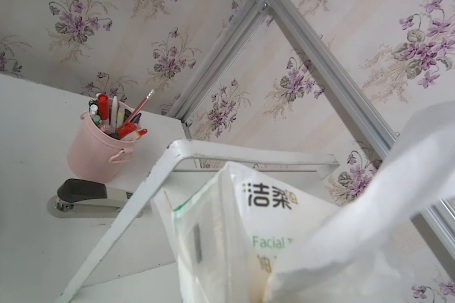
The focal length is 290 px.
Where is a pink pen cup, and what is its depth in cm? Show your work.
Pixel: (97, 154)
Opposite edges: (74, 139), (120, 165)
Span in pixels = √((120 - 74)² + (165 - 139)²) = 53 px
Actual span ≈ 8.6 cm
Depth = focal length · actual span / span in pixels = 290 · 8.6 / 53 = 47.1 cm
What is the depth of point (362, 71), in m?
0.49
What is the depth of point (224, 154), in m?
0.17
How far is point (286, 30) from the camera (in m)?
0.61
